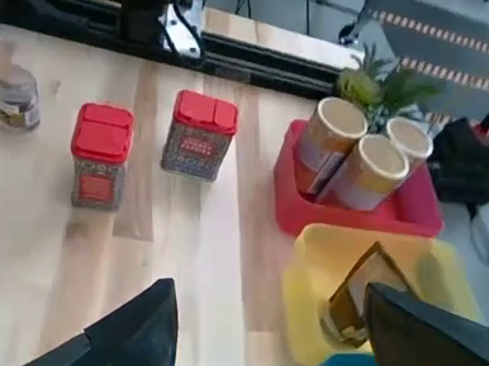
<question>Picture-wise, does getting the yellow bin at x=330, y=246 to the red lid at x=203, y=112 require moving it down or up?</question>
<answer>up</answer>
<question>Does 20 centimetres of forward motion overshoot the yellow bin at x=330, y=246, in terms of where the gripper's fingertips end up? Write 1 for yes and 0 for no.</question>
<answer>0</answer>
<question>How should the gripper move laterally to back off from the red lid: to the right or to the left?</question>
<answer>right</answer>
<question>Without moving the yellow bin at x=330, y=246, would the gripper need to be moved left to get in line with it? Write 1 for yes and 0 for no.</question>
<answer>0</answer>
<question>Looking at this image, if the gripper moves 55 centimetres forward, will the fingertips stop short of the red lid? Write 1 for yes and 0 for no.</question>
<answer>0</answer>
